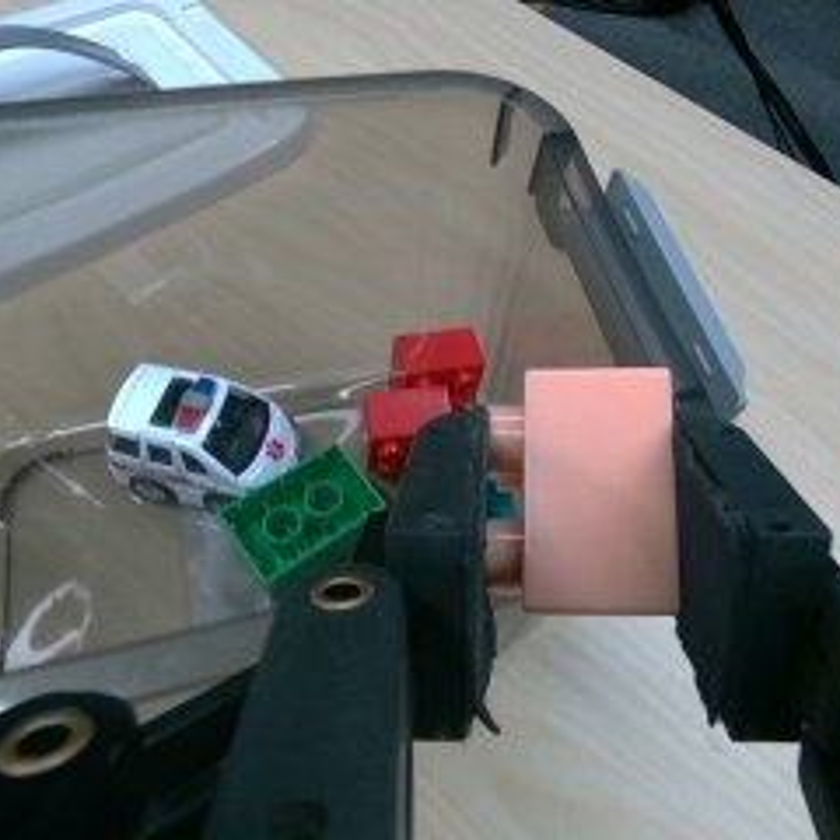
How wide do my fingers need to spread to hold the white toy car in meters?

0.062 meters.

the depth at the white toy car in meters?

0.255 meters.

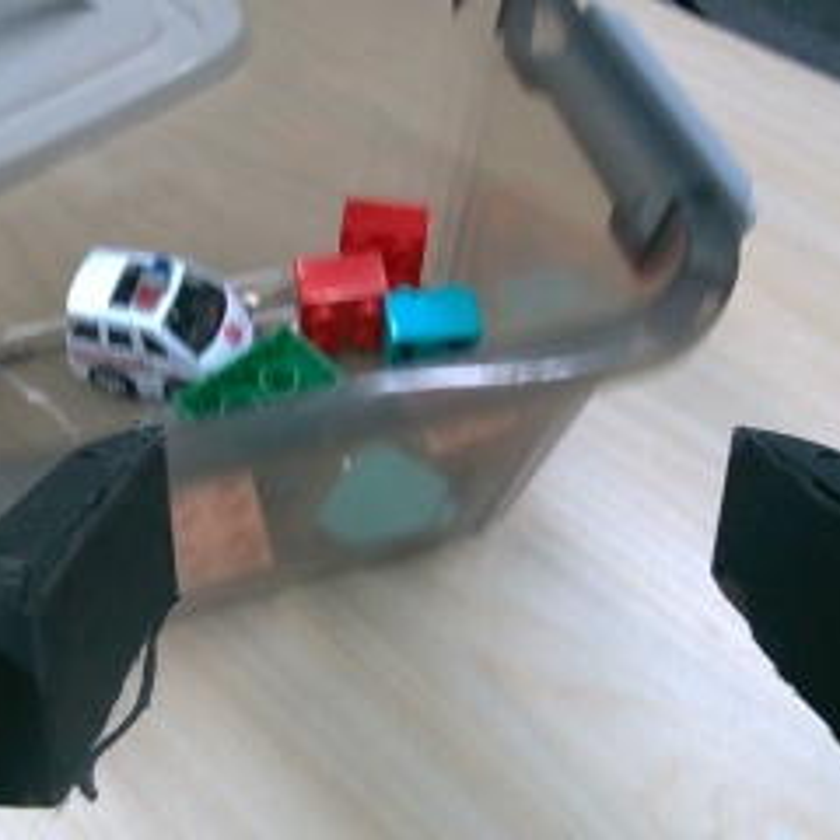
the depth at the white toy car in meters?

0.248 meters.

